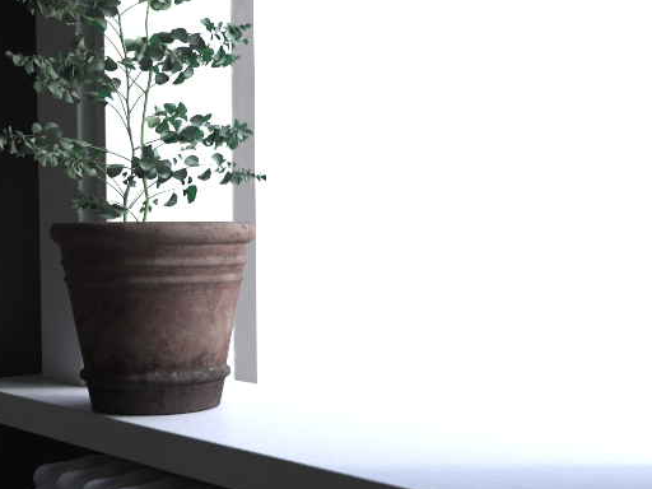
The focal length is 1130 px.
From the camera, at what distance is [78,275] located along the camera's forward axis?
2012mm

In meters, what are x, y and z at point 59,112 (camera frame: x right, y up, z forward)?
(-0.57, 0.28, 2.44)

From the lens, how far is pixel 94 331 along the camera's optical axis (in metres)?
2.01

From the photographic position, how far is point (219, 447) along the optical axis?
5.72 ft

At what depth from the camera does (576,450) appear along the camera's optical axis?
166 cm

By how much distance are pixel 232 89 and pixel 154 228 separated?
81 centimetres

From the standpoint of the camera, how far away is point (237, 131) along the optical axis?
2009 mm

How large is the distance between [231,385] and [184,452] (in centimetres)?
57

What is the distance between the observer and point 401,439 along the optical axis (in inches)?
69.2

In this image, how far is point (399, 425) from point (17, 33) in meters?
1.59

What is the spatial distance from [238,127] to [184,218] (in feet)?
2.00

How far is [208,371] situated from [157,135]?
0.70m

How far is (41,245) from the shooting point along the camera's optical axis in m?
2.52

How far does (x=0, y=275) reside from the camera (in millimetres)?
2998

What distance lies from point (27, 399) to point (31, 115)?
883 millimetres

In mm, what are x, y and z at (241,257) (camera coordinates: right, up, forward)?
(-155, -25, 2086)

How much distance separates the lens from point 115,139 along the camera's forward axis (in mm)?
2373

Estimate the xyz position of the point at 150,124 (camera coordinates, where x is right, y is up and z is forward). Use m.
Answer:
(-0.34, 0.23, 2.22)
